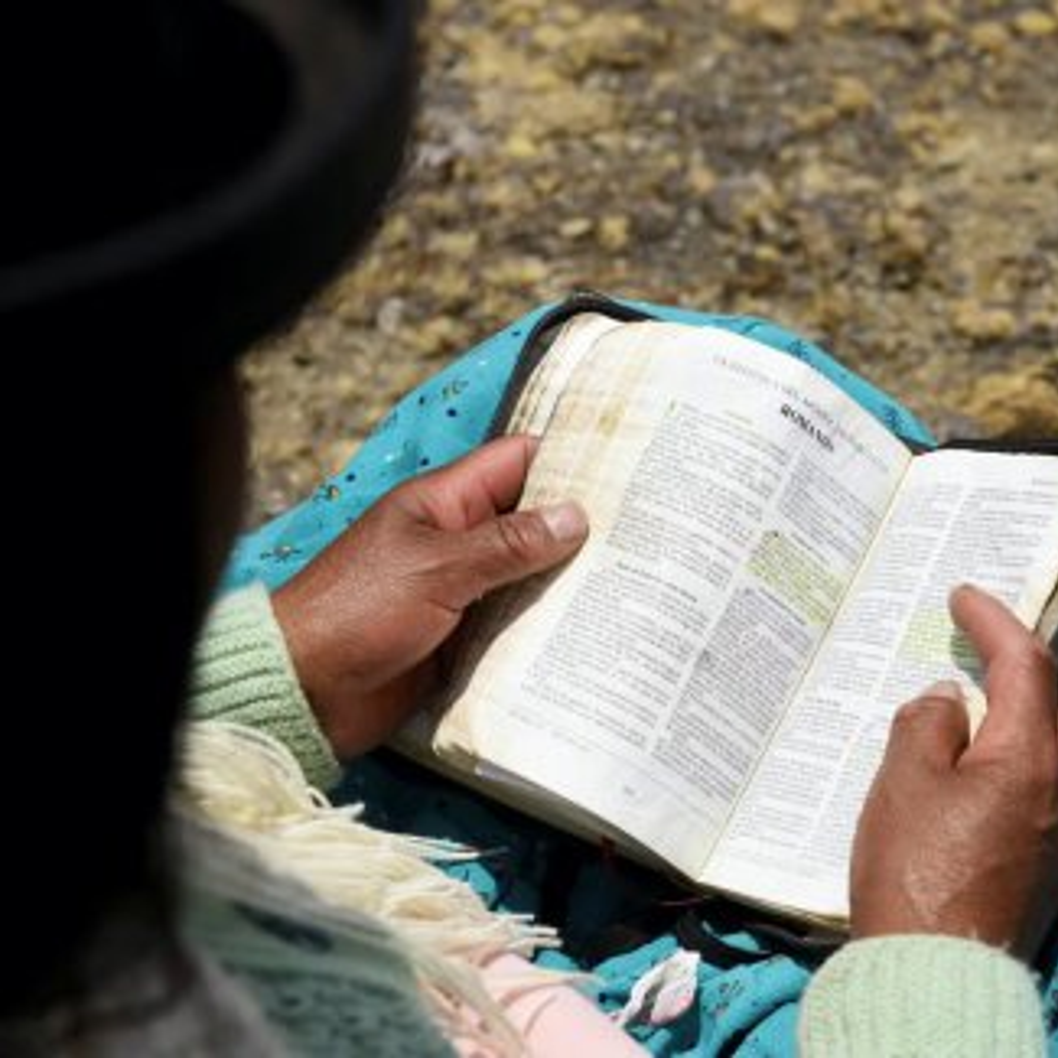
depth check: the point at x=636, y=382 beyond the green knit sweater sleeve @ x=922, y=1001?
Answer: yes
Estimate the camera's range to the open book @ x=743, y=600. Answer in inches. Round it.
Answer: around 41in
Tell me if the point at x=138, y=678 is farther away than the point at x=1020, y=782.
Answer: no
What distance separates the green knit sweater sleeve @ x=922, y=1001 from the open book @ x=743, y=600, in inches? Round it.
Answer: around 8in
